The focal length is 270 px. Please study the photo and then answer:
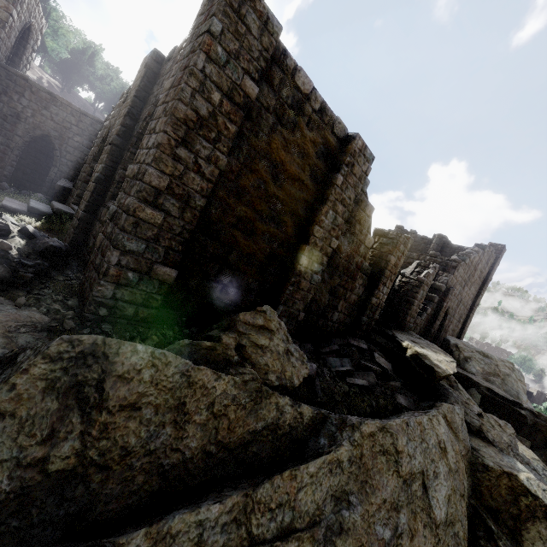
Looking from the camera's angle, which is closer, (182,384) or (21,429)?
(21,429)

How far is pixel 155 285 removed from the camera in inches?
227

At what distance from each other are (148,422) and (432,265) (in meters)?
16.5

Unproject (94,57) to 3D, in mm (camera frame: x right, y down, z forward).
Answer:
(-35026, -42215, 53500)

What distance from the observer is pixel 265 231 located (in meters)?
7.45

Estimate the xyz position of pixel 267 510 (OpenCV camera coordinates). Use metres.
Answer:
(-0.10, 3.60, 4.15)

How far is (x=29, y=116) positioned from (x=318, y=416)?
2134cm

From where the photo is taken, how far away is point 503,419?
599 inches

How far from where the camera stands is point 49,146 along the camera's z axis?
18.6 metres

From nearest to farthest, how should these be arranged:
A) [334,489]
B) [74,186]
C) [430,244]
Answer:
[334,489] < [74,186] < [430,244]

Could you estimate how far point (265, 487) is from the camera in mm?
4270

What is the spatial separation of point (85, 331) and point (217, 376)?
2562mm

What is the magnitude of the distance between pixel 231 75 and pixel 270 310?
4835 millimetres

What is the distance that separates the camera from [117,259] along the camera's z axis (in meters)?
5.18

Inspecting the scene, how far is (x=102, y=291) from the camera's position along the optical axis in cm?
517

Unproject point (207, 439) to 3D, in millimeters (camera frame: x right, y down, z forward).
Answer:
(-1093, 2742, 4512)

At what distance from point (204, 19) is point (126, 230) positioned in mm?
4428

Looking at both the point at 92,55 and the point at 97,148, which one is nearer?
the point at 97,148

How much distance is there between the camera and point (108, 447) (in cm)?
367

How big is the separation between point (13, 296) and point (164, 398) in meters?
3.48

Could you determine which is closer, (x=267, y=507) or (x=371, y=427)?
(x=267, y=507)

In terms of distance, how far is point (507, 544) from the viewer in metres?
7.68

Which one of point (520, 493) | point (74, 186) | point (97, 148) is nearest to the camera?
point (520, 493)
